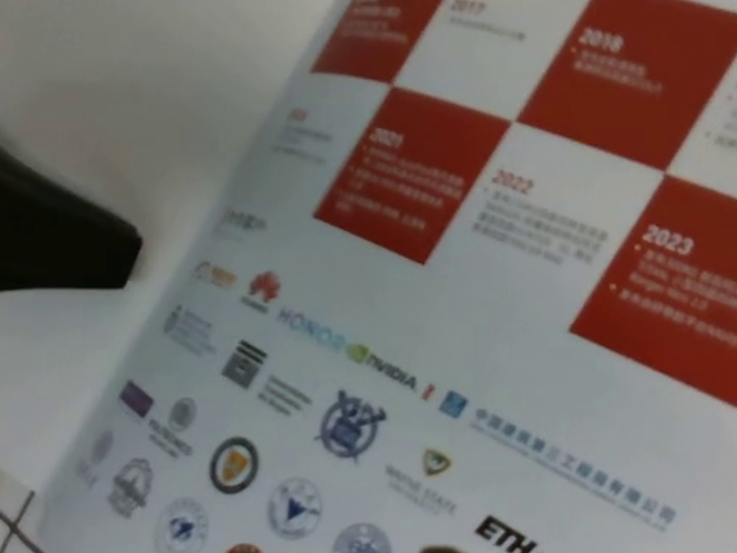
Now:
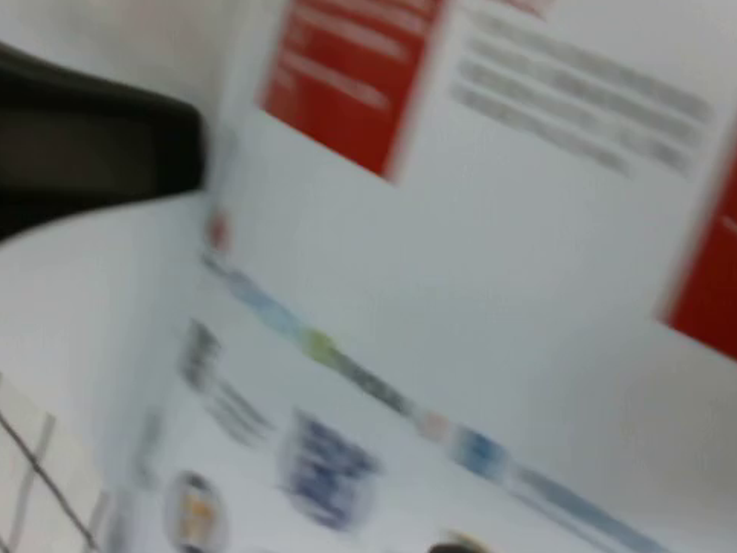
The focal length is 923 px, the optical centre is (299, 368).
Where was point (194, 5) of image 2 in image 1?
[236, 149]
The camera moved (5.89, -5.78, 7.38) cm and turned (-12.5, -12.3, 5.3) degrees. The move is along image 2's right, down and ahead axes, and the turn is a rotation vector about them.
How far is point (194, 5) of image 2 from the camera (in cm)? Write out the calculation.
In image 1: (236, 149)
Lens distortion: small
Without the rotation = (236, 149) rotated by (12.5, 12.3, -5.3) degrees = (407, -84)
Disparity in x = 407 - 194 = 213 px
Pixels from centre = 407 - 299 = 108 px
Depth = (focal length * move right - pixels from centre * move ahead) / disparity = (923 * 5.89 - 108 * 7.38) / 213 = (5436.47 - 797.04) / 213 = 4639.43 / 213 = 21.8 cm
